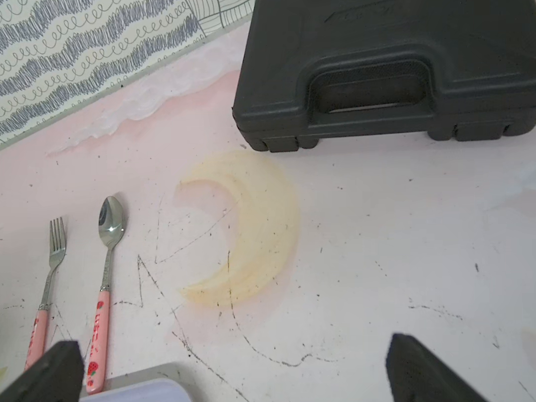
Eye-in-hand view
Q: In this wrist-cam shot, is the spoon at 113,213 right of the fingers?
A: no
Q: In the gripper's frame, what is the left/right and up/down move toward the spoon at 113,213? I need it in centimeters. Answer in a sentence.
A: In gripper coordinates, pointing the fingers straight at the spoon at 113,213 calls for a shift of 13.4 cm left and 12.5 cm down.
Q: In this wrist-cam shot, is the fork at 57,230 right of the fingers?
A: no
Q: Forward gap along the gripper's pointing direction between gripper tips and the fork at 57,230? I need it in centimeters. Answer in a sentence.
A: The forward offset of the fork at 57,230 from the gripper's fingertips along the tool axis is 27.7 cm.
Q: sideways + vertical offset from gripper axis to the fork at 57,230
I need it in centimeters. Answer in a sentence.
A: In gripper coordinates, pointing the fingers straight at the fork at 57,230 calls for a shift of 21.9 cm left and 16.6 cm down.
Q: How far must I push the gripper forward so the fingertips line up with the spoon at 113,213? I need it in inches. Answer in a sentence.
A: Only counting the approach direction, the spoon at 113,213 is forward of the fingertip plane by 9.9 in.
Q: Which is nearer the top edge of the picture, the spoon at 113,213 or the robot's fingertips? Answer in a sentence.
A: The spoon at 113,213 is nearer the top of the picture than the robot's fingertips.
